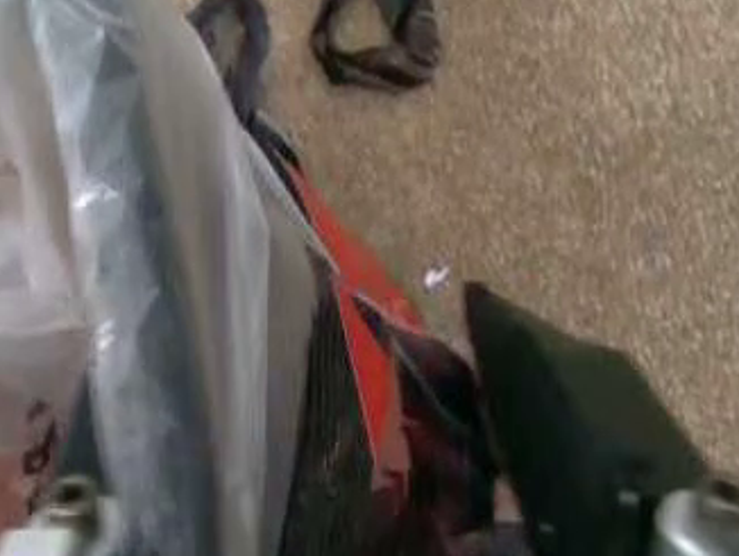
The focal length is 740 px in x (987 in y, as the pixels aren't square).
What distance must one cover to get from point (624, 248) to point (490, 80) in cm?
7.8

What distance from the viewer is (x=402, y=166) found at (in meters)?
0.344

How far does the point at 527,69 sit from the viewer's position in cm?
32.9

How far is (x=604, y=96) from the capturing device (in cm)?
31.6

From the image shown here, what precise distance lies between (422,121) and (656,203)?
0.326 feet

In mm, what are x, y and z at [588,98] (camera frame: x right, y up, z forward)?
(87, 54, 318)

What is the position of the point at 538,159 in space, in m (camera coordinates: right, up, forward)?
(0.069, 0.036, 0.323)

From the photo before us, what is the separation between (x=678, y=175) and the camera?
0.303 m

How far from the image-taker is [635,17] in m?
0.315

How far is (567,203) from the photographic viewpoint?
1.039 feet

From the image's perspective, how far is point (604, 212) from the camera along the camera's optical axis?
31.1 centimetres

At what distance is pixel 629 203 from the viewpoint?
308 mm

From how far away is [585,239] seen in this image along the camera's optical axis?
12.29 inches

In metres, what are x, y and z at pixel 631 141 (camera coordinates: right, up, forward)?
(0.101, 0.039, 0.310)
